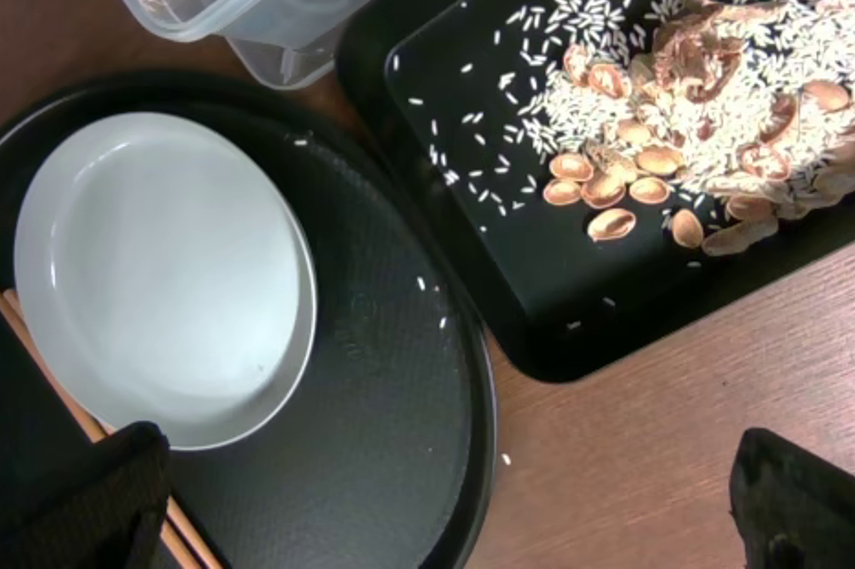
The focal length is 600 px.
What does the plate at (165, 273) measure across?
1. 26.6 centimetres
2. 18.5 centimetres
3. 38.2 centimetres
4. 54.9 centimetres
2. 18.5 centimetres
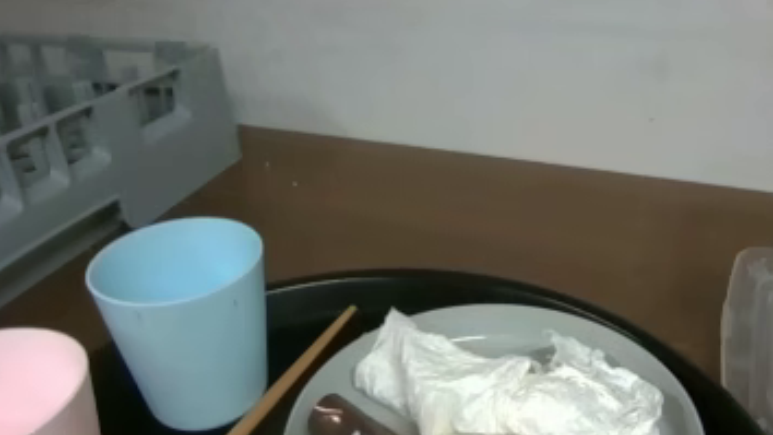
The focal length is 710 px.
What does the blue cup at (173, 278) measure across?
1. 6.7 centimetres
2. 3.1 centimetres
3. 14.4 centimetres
1. 6.7 centimetres
